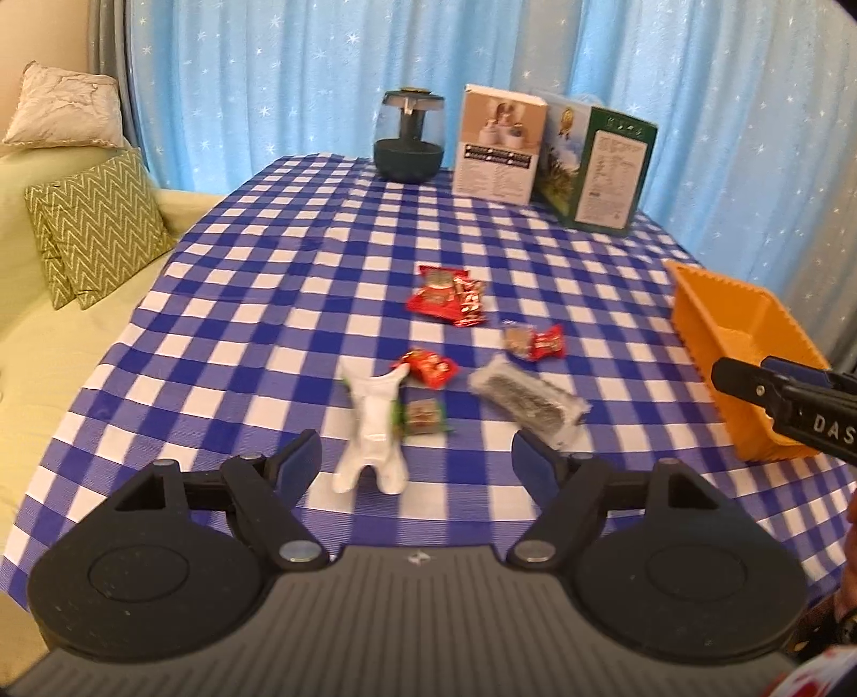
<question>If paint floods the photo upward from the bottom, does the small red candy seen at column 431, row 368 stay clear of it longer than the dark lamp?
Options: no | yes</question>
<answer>no</answer>
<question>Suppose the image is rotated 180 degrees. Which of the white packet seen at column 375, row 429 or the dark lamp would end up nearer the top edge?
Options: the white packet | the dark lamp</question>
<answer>the white packet</answer>
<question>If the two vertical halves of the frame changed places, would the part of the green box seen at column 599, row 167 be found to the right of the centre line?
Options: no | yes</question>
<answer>no</answer>
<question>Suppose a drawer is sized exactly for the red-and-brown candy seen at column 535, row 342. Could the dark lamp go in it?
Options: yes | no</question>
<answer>no</answer>
